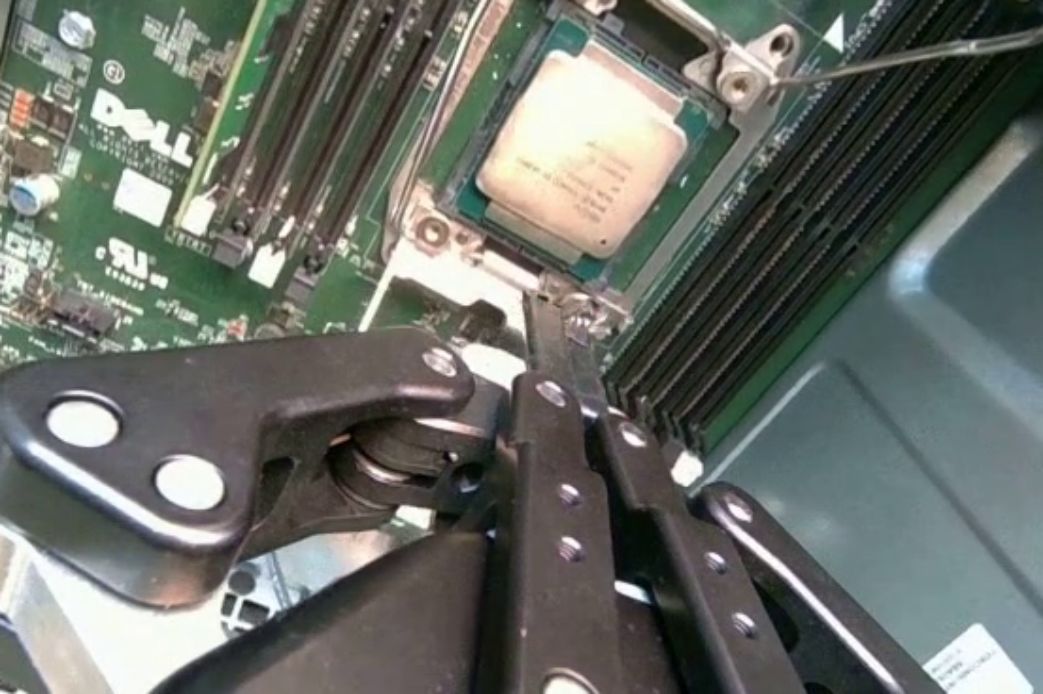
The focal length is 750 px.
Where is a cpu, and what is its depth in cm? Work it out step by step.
Location: (596, 142)
Edge pixels: (513, 107), (659, 195)
Apparent size = sqrt((659 - 513)**2 + (195 - 107)**2) = 170 px
True size ~ 4.3 cm
Depth = focal length * true size / apparent size = 750 * 4.3 / 170 = 19.0 cm
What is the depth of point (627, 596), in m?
0.09
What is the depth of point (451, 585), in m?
0.08
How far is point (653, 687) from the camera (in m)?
0.08
